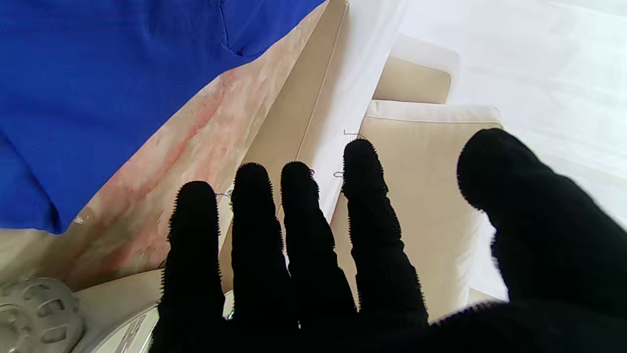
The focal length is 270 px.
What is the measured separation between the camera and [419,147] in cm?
42.7

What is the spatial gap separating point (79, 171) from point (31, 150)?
3.0 cm

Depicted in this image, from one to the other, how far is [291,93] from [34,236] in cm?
34.3

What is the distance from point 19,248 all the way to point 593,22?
86.8cm

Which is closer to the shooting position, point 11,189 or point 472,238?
point 11,189

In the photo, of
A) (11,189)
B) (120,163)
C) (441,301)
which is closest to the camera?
(11,189)

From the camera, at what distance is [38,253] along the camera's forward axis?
168mm

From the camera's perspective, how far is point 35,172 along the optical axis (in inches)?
5.53

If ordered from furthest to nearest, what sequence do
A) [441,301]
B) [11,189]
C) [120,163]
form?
[441,301]
[120,163]
[11,189]

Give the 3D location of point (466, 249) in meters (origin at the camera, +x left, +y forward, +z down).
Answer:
(-0.217, 0.382, 0.105)

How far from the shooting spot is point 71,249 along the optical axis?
19.2cm

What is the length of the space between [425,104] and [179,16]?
38.2 centimetres

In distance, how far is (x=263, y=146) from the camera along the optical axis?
41.4 centimetres

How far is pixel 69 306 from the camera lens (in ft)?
0.503

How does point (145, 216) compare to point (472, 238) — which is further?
point (472, 238)

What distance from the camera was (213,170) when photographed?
358mm

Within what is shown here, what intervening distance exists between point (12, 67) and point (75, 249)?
5.38 inches

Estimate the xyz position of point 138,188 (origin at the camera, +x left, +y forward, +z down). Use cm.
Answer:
(15.5, 23.5, 1.1)

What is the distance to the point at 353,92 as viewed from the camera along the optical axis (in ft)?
1.474

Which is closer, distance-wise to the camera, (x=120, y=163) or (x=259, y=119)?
(x=120, y=163)

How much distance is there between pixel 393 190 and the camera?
1.317 ft

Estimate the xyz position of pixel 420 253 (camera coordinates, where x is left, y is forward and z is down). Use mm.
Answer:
(-146, 369, 107)

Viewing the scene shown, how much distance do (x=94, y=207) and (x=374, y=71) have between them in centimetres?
43.7
